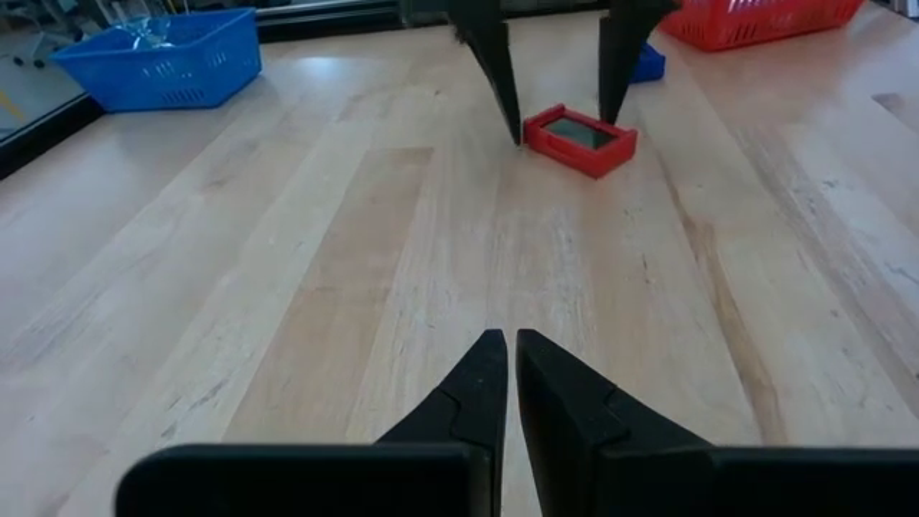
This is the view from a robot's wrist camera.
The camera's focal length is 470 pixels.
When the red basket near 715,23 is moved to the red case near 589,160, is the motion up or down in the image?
down
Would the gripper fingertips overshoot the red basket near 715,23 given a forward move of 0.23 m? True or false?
false
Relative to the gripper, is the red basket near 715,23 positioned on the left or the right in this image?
right
